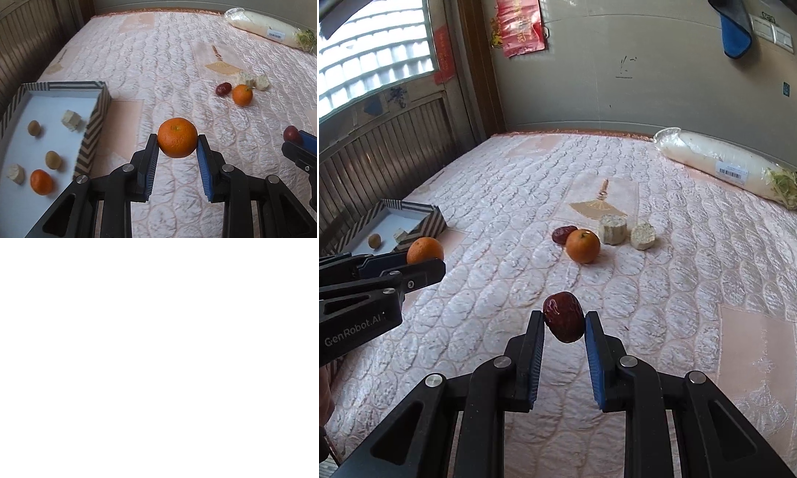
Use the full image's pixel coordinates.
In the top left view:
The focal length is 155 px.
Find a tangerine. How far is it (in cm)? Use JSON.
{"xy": [177, 137], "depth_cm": 10.5}
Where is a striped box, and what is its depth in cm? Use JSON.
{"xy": [92, 137], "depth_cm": 16.4}
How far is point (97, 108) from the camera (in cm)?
17.6
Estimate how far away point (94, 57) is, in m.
0.301
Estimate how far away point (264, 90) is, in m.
0.252
